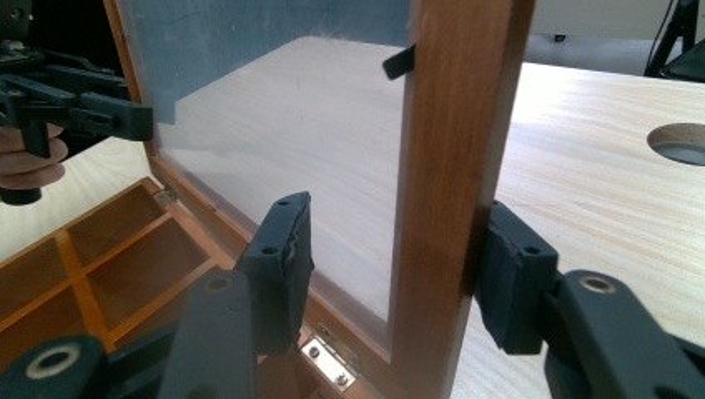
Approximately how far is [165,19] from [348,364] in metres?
0.179

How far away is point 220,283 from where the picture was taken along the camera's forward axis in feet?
0.222

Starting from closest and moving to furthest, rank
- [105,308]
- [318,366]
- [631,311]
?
[631,311] < [318,366] < [105,308]

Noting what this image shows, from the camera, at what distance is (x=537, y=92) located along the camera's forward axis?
12.99 inches

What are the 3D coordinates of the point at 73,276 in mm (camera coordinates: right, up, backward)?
(-159, -44, -205)

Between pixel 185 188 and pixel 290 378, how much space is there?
13.0cm

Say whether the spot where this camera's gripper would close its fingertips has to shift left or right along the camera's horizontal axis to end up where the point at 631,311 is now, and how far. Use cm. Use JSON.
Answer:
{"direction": "right", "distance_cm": 3.7}

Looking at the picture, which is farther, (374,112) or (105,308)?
(105,308)

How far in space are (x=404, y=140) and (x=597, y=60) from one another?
2216 mm

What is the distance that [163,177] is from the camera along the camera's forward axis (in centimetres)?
24.9

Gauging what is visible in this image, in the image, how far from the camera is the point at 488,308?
0.264 ft

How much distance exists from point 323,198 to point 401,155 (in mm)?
34

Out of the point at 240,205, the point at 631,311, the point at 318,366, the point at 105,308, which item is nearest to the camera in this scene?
the point at 631,311

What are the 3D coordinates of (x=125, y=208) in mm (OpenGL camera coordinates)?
(-165, -6, -262)

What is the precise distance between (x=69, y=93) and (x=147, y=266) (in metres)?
0.111

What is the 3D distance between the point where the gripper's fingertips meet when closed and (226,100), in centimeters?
9.3

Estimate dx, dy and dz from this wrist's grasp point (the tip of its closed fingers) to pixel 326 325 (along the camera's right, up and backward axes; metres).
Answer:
(-0.018, -0.037, -0.018)

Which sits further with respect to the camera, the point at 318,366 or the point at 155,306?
the point at 155,306

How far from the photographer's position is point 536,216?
0.227 metres

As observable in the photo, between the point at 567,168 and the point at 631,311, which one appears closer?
the point at 631,311

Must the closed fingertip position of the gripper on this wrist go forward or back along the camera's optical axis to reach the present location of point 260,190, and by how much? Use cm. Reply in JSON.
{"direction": "forward", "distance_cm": 4.4}

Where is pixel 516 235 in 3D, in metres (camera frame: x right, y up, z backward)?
(0.035, -0.007, -0.076)

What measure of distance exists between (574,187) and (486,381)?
0.478 feet

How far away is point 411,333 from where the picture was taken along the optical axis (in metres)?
0.090

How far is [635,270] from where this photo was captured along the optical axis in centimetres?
18.7

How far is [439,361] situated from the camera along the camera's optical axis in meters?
0.086

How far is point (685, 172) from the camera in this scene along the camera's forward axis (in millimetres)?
226
